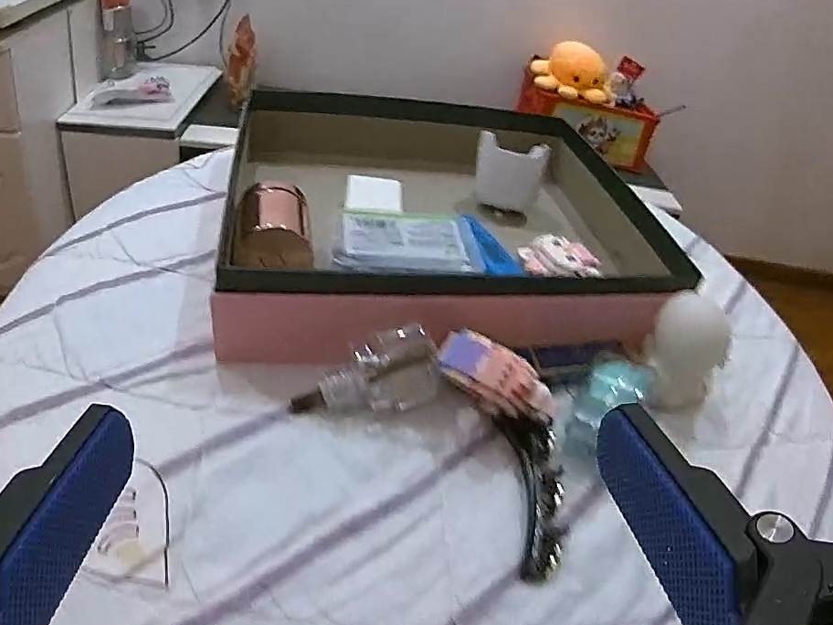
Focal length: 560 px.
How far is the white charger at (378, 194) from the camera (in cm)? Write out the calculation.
True span ≈ 3.8 cm
Edge pixels: (346, 191), (402, 197)
Span in the image = √((402 − 346)² + (197 − 191)²) = 56 px
Depth = focal length × true span ÷ span in the image = 560 × 3.8 ÷ 56 = 38.0 cm
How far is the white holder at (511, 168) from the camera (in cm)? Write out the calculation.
True span ≈ 5.3 cm
Edge pixels: (476, 170), (542, 184)
Span in the image = √((542 − 476)² + (184 − 170)²) = 67 px
Depth = focal length × true span ÷ span in the image = 560 × 5.3 ÷ 67 = 44.3 cm
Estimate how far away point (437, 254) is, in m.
0.320
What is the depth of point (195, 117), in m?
1.247
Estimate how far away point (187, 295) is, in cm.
31.6
